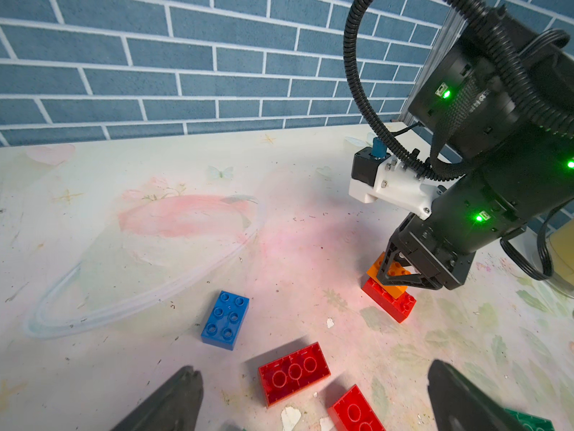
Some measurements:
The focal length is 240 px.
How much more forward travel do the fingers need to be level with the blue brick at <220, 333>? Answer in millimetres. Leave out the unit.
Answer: 108
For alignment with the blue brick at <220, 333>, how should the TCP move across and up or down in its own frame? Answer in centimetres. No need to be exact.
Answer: 9 to the left; 10 down
